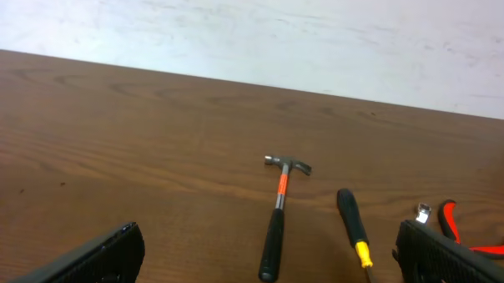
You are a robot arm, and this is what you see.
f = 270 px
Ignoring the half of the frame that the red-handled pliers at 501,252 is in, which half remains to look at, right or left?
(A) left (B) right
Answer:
A
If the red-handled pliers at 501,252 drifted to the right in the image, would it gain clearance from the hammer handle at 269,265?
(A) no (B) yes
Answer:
B
